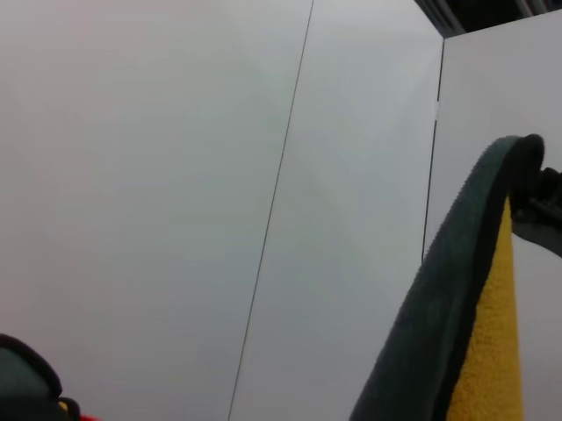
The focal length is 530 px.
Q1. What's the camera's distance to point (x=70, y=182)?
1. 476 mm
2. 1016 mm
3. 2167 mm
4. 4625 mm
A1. 1

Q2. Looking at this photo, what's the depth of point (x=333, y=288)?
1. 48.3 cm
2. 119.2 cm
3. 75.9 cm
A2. 3

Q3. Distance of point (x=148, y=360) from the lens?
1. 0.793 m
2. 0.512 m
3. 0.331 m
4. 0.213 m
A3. 2

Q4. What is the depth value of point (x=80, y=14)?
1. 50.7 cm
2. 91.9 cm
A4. 1

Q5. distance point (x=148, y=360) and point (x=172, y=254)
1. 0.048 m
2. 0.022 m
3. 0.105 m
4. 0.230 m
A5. 3

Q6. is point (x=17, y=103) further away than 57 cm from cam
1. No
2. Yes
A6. 1

